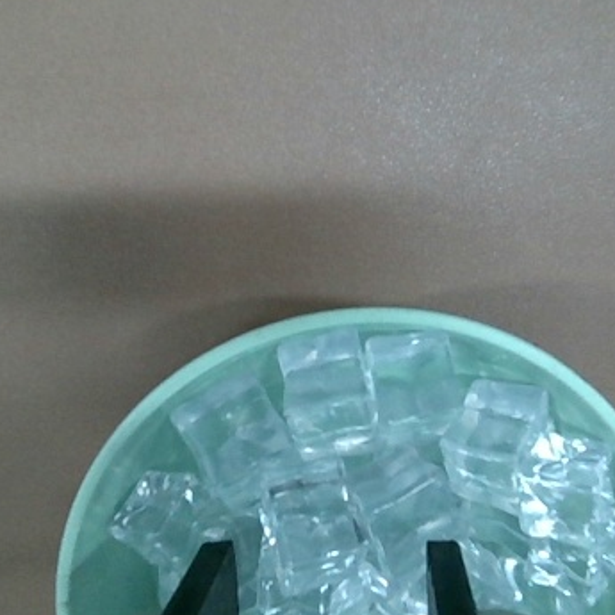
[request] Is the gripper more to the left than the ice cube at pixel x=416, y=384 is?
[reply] Yes.
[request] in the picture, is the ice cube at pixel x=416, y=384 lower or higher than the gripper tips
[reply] Higher.
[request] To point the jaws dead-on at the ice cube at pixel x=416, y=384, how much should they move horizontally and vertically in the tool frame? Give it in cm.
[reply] 2.1 cm to the right, 4.5 cm up.
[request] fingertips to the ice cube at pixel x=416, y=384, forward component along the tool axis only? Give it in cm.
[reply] 0.6 cm.
